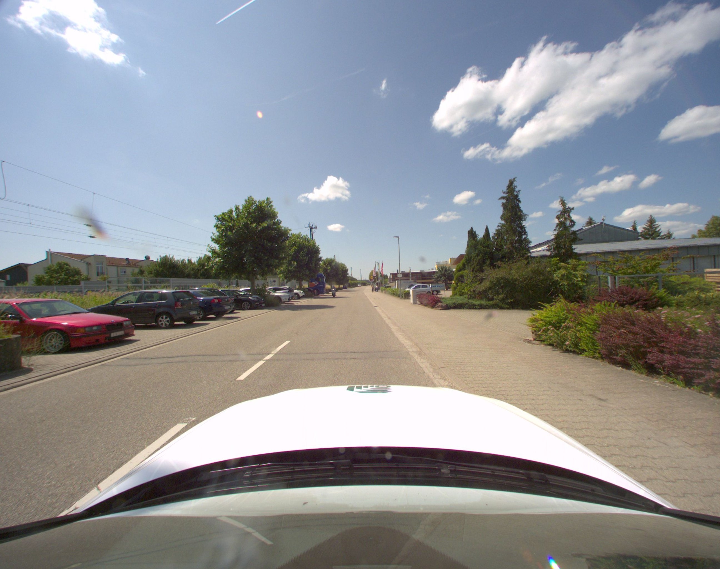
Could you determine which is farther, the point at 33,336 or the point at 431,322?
the point at 431,322

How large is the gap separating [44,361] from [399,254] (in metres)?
25.1

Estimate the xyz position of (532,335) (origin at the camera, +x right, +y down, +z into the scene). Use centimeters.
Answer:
(430, 133, 690)

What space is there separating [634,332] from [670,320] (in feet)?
1.77

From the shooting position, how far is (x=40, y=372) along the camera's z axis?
5.00m

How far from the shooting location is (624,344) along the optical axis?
4.42 m

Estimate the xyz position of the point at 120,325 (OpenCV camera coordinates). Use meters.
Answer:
(-6.76, 1.16, 7.47)

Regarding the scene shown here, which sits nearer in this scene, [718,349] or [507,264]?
[718,349]

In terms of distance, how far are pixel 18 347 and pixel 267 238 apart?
16.3 metres

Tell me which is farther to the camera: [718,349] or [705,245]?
[705,245]

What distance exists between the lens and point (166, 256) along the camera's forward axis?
47361 millimetres

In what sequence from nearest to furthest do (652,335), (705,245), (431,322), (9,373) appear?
1. (652,335)
2. (9,373)
3. (431,322)
4. (705,245)

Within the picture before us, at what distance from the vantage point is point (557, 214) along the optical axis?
17734 millimetres

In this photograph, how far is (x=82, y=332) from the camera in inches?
262

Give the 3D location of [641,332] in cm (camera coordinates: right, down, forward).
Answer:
(428, 76, 417)

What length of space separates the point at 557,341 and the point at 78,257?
255 feet

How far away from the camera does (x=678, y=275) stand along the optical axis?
15583 millimetres

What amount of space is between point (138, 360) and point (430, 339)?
6.85 m

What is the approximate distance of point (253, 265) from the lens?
1948 centimetres

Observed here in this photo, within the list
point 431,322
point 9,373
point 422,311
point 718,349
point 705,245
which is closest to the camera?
point 718,349

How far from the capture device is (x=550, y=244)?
1831 cm

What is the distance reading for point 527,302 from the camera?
14673 millimetres

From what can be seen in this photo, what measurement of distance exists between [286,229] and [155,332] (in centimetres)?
1276
